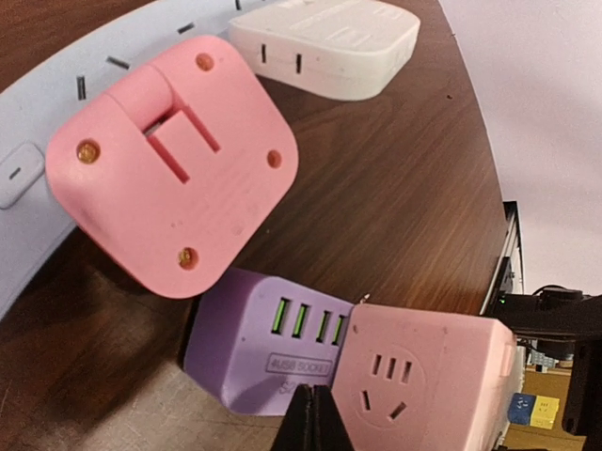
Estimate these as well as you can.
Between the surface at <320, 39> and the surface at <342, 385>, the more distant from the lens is the surface at <342, 385>.
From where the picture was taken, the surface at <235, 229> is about 9cm away.
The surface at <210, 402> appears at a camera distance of 12cm.
